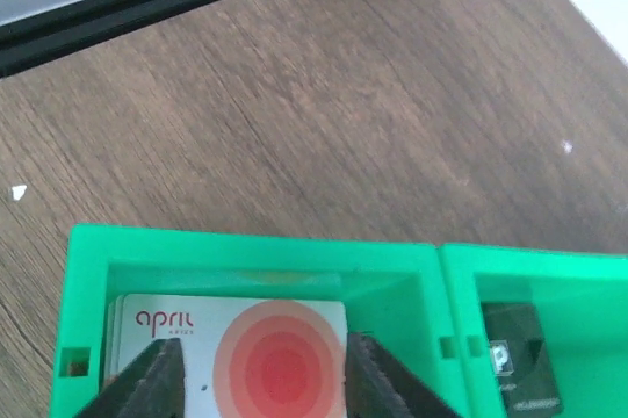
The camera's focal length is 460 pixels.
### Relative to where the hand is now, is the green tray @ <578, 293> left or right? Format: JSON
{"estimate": "right"}

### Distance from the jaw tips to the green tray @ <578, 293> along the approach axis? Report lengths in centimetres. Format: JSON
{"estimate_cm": 9.7}

